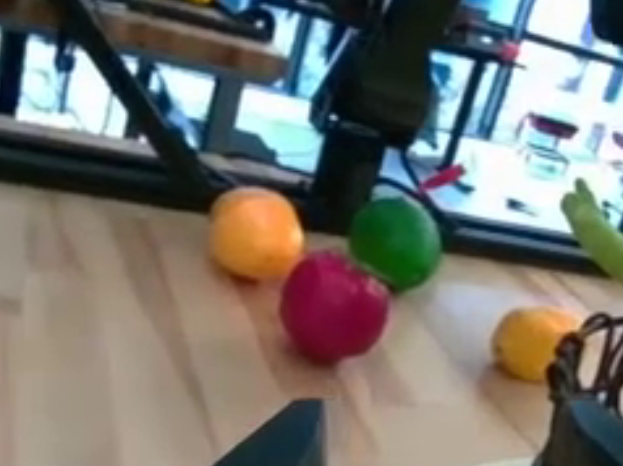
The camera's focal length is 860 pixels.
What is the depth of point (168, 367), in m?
0.473
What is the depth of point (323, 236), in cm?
75.1
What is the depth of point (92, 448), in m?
0.388
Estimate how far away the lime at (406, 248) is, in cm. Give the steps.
Actual size ≈ 7.3 cm
Edge pixels: (359, 210), (433, 269)
Apparent size = √((433 − 359)² + (269 − 210)²) = 95 px
Distance from the camera = focal length × actual size / apparent size = 860 × 7.3 / 95 = 66.1 cm
